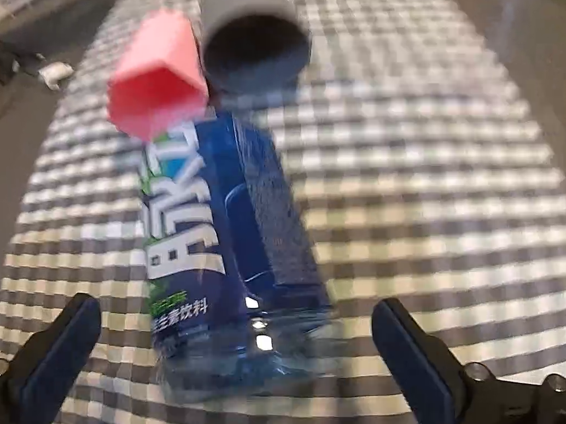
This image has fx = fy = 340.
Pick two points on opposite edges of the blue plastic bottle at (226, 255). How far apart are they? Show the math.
Real size: about 5.8 cm
Endpoints: (148, 272), (307, 239)
Size in the image = sqrt((307 - 148)^2 + (272 - 239)^2) = 162 px
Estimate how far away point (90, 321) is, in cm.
9.5
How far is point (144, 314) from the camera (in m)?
0.169
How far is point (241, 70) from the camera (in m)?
0.228
